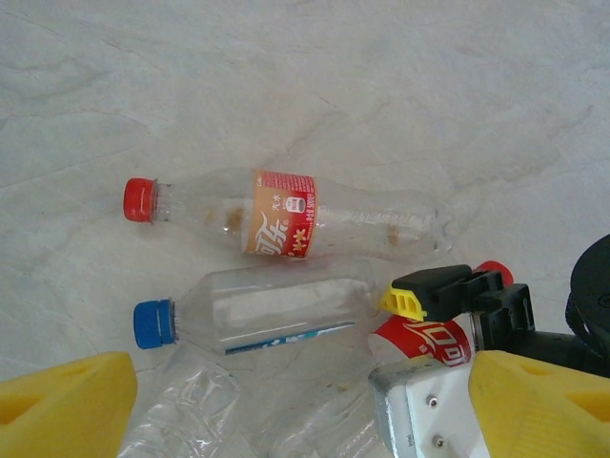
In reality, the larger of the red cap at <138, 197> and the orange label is the orange label.
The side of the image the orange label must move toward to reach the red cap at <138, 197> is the left.
